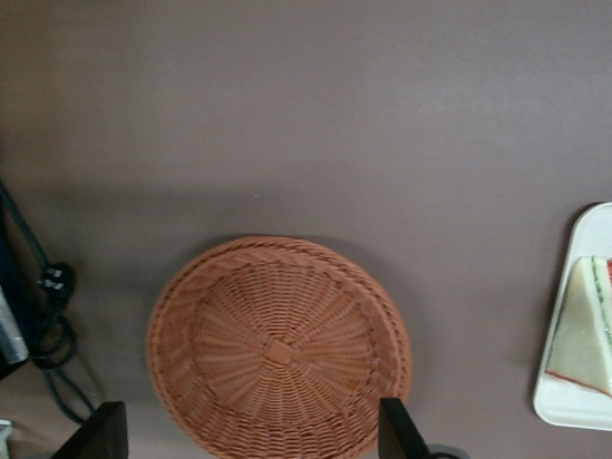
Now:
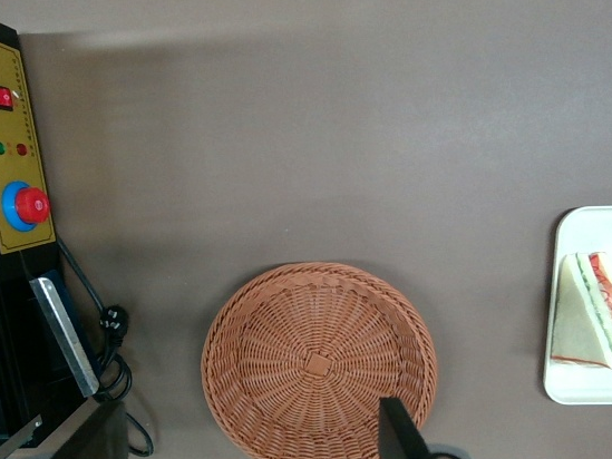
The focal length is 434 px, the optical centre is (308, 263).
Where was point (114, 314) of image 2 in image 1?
[56, 273]
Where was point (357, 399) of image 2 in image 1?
[320, 393]
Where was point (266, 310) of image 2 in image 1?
[226, 285]
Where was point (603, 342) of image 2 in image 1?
[609, 367]
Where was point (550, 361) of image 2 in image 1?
[543, 376]
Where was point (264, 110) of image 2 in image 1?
[239, 49]
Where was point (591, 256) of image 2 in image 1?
[610, 262]
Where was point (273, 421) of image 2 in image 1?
[227, 407]
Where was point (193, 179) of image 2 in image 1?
[152, 126]
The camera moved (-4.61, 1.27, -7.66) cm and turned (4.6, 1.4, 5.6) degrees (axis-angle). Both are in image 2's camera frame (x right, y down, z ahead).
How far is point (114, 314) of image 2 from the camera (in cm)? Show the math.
In image 1: (56, 273)
Lens distortion: small
With the camera's turn undone = (56, 273) rotated by (-4.6, -1.4, -5.6) degrees = (44, 334)
Parallax in x = 44 - 114 = -70 px
Pixels from centre = 44 - 308 = -264 px
Depth = (focal length × move right - pixels from centre × move ahead) / parallax = (434 × (-4.61) - (-264) × (-7.66)) / (-70) = (-2000.74 - 2022.24) / (-70) = -4022.98 / (-70) = 57.5 cm
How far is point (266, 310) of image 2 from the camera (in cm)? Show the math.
In image 1: (226, 285)
Lens distortion: small
With the camera's turn undone = (226, 285) rotated by (-4.6, -1.4, -5.6) degrees = (219, 329)
Parallax in x = 219 - 266 = -47 px
Pixels from centre = 219 - 308 = -89 px
Depth = (focal length × move right - pixels from centre × move ahead) / parallax = (434 × (-4.61) - (-89) × (-7.66)) / (-47) = (-2000.74 - 681.74) / (-47) = -2682.48 / (-47) = 57.1 cm
